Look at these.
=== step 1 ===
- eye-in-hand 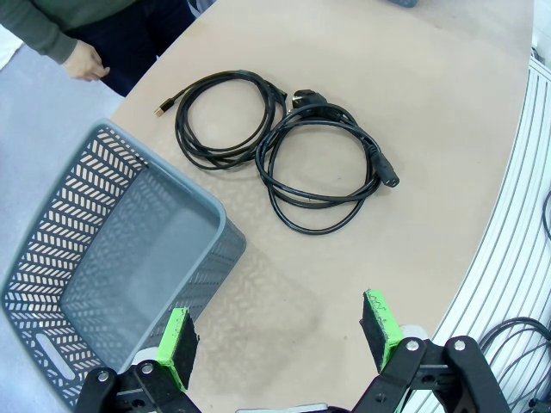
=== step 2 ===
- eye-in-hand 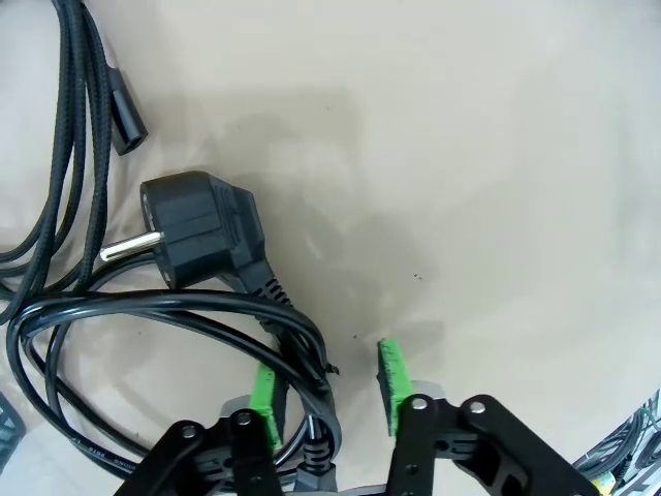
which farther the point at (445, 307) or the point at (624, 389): the point at (624, 389)
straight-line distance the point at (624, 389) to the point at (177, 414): 27.9 cm
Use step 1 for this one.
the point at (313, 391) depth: 33.5 cm
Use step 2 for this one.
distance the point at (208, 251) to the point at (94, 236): 4.8 cm
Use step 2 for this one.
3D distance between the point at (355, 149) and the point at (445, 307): 7.5 cm
